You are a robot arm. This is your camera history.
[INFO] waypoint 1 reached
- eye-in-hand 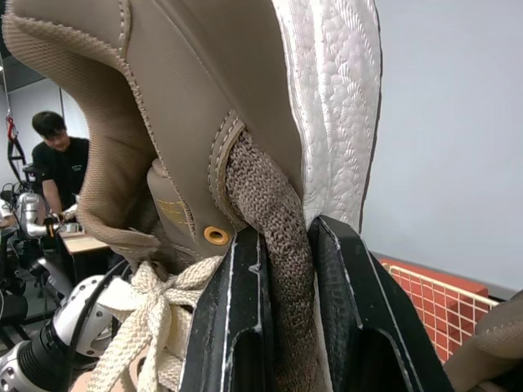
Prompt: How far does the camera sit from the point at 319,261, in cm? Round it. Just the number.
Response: 8

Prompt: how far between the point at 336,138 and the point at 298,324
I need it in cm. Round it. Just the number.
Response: 5

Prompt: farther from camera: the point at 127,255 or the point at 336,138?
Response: point at 127,255

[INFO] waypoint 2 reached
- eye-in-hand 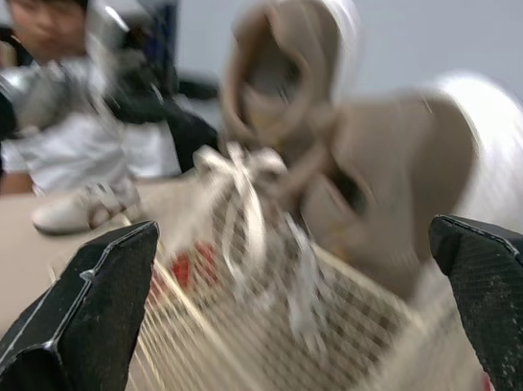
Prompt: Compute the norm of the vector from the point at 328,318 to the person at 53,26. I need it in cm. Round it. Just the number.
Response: 92

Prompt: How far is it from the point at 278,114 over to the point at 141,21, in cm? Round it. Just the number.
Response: 14

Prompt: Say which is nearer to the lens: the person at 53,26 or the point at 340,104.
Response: point at 340,104

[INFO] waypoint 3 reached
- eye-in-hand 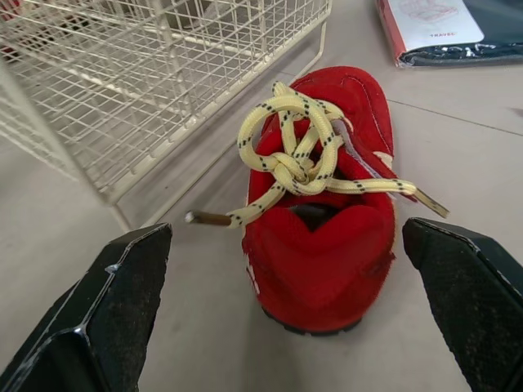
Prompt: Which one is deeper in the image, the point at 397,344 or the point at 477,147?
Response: point at 477,147

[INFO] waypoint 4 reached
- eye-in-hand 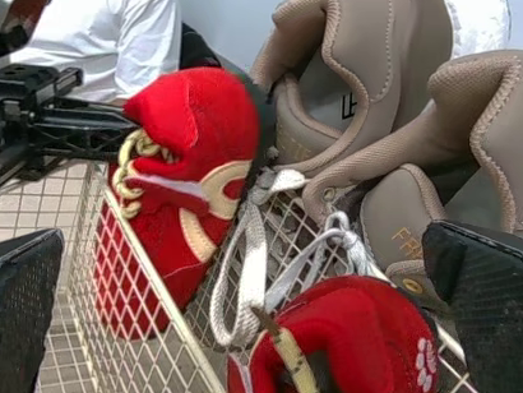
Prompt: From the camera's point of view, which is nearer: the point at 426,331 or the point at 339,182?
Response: point at 426,331

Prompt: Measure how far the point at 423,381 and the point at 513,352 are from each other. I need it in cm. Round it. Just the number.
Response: 8

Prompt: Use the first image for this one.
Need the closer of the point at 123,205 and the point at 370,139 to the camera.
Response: point at 370,139

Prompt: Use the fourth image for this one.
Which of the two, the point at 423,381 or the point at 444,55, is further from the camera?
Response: point at 444,55

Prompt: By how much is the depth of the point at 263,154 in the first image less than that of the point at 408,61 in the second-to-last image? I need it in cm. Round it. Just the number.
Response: 15

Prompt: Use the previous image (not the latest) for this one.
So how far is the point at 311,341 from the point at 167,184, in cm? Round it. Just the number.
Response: 11

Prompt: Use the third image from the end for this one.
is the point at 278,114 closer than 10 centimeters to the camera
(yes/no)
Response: No

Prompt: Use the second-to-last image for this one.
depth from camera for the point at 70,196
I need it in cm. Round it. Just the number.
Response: 18

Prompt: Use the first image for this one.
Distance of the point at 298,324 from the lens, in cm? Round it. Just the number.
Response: 8

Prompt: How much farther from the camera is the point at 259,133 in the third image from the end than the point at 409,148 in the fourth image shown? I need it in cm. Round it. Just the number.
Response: 7

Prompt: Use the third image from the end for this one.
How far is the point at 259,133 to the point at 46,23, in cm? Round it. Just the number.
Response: 82

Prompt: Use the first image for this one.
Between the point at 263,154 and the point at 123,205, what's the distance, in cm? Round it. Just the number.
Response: 8

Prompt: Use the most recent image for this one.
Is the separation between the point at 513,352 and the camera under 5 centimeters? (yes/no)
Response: No

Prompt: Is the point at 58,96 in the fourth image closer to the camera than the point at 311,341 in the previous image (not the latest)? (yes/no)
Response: No

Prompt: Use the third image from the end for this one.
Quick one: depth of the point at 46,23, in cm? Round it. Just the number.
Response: 83

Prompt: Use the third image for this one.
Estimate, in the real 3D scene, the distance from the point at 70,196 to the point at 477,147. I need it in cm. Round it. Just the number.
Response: 23

